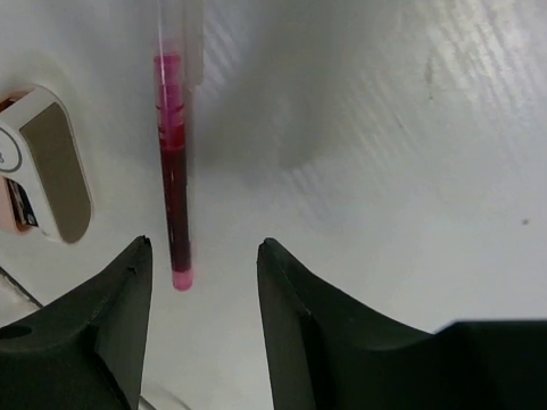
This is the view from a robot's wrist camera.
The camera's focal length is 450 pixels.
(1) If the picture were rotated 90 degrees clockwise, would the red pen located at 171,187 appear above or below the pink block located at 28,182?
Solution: below
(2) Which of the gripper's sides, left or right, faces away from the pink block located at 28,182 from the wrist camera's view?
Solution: right
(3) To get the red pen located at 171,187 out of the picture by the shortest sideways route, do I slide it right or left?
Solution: left
